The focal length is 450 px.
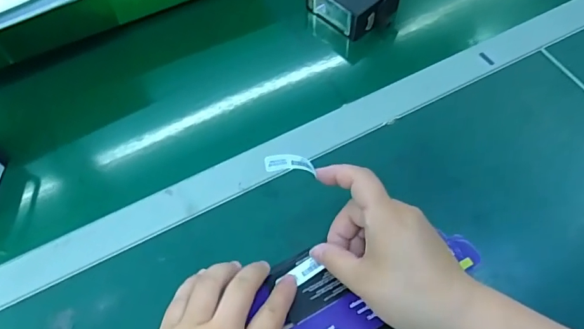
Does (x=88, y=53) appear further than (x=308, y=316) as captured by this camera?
Yes

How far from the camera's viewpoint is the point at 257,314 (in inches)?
12.18

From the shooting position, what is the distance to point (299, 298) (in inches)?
13.52

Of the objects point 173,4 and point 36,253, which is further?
point 173,4

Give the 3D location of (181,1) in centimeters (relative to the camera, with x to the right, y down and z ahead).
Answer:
(-13.9, -20.4, 55.9)

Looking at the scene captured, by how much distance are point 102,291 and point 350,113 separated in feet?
0.949

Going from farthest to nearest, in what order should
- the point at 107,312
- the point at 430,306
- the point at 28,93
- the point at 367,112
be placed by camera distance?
the point at 28,93, the point at 367,112, the point at 107,312, the point at 430,306

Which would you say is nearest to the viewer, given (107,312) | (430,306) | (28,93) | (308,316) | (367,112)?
(430,306)

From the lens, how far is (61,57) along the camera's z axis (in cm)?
53.9

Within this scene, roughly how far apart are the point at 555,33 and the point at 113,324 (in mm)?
553

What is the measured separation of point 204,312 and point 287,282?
72 mm

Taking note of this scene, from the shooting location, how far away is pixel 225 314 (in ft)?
0.976

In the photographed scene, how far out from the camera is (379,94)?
1.567ft

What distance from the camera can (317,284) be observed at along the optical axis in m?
0.349

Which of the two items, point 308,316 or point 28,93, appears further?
point 28,93

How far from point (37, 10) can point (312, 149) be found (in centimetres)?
30.1

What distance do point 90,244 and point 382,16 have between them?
40.3 cm

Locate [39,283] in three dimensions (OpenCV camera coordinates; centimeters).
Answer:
(-22.3, 10.5, 39.5)

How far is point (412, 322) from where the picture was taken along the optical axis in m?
0.291

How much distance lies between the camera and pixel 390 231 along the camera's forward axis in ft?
0.975

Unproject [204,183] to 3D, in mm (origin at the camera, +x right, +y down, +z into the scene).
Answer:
(-85, 19, 437)

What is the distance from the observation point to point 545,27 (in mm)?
516
